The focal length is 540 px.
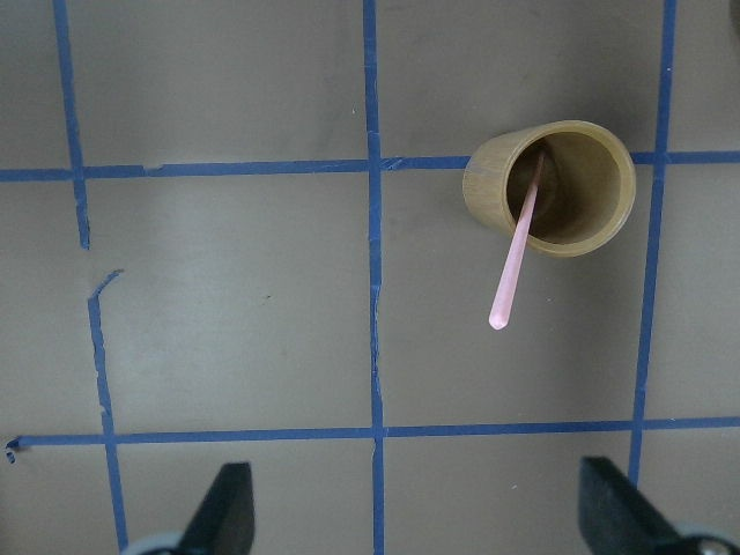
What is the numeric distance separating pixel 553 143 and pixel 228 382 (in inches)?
13.21

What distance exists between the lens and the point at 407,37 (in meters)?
0.426

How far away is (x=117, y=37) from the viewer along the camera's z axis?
423 mm

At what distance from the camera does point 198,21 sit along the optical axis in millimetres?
421

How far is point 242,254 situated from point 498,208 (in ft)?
0.746

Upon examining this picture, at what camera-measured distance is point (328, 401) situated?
485 millimetres

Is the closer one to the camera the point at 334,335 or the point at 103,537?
the point at 334,335

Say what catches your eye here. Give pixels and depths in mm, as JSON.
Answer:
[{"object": "chopstick", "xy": [515, 248], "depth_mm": 306}]

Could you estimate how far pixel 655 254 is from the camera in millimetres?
463

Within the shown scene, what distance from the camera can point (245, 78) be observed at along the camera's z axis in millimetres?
430

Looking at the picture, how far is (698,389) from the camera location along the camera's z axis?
487 mm

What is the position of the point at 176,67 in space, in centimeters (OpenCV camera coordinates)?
(-15.6, -16.7, 42.8)

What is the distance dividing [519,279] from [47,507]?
48.5 cm

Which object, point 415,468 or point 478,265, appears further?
point 415,468

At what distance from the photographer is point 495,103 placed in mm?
436

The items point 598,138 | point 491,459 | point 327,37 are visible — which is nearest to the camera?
point 598,138

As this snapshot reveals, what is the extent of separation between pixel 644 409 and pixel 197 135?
0.460m

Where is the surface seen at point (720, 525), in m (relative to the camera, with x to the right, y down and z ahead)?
(0.337, 0.240, 0.515)
